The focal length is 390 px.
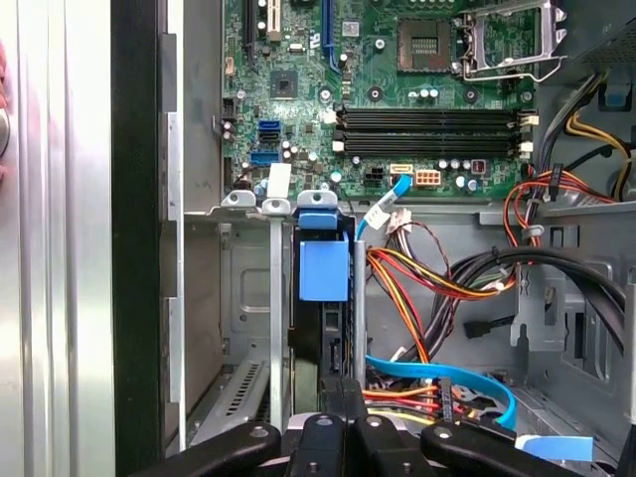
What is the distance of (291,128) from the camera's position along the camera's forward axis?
0.308 meters

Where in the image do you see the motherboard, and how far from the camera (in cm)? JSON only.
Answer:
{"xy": [397, 89], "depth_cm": 30.8}

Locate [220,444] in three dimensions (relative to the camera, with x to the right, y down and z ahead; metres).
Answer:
(-0.025, 0.051, 0.100)

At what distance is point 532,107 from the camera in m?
0.306

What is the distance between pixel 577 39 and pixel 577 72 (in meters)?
0.031

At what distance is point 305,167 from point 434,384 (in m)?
0.192

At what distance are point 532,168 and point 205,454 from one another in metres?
0.298

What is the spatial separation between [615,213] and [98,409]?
1.346ft

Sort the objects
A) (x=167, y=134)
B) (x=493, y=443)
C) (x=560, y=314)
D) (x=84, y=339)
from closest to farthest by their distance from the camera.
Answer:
(x=493, y=443)
(x=167, y=134)
(x=560, y=314)
(x=84, y=339)

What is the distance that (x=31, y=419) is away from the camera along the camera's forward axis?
0.337 meters

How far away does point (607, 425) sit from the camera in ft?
0.752

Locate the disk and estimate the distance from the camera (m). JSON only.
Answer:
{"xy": [320, 329], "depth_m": 0.177}

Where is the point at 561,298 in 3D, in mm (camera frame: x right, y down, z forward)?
(168, 38, 268)

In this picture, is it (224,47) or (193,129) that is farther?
(224,47)

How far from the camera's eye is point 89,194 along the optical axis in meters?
0.331

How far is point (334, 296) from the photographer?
0.172 m

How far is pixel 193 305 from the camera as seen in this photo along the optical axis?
0.251m

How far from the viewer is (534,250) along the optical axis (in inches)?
10.07

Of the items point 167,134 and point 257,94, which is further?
point 257,94
